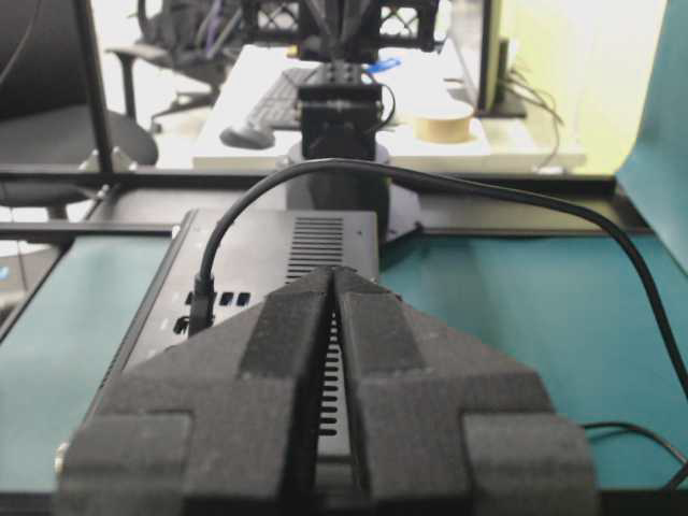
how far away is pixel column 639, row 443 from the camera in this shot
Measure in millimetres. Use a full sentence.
The z-distance from the camera to pixel column 639, row 443 is 430 mm.
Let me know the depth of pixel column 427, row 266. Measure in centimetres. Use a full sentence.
The camera sees pixel column 427, row 266 at a depth of 60.9 cm.
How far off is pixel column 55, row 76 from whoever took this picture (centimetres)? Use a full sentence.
Seen from the camera, pixel column 55, row 76 lies at a depth of 169.4 cm.
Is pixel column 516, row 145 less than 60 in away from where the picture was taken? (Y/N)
Y
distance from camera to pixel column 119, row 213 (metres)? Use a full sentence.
Pixel column 119, row 213 is at a depth of 0.716 m.
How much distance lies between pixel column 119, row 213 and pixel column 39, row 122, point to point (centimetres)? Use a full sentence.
The distance from pixel column 119, row 213 to pixel column 39, row 122 is 110.4 cm.
